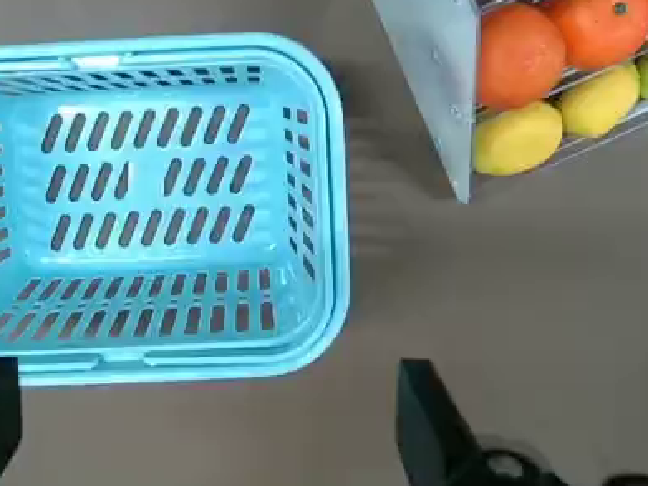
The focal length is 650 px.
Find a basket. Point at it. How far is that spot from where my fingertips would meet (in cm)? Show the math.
Where the fingertips would meet: at (212, 369), depth ≈ 15.6 cm
Basket: at (116, 209), depth ≈ 61.0 cm
Forward = object depth − fingertip depth = 61.0 − 15.6 = 45.4 cm
Right of the fingertips ≈ -11.4 cm
Down from the fingertips ≈ -0.4 cm
Distance = √(forward² + right² + down²) = √(45.4² + (-11.4)² + (-0.4)²) = 46.8 cm
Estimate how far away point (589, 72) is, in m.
0.473
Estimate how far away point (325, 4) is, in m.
0.591
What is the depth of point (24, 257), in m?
0.605
